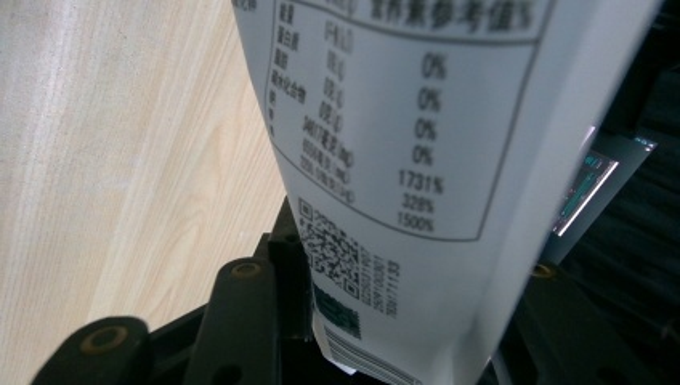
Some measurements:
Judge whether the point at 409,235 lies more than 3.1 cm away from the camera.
yes
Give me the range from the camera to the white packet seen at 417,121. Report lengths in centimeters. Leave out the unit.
4.7
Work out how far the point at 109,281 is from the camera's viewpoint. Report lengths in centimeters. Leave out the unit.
24.2
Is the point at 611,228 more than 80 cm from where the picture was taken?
yes
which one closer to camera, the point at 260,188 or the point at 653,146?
point at 260,188
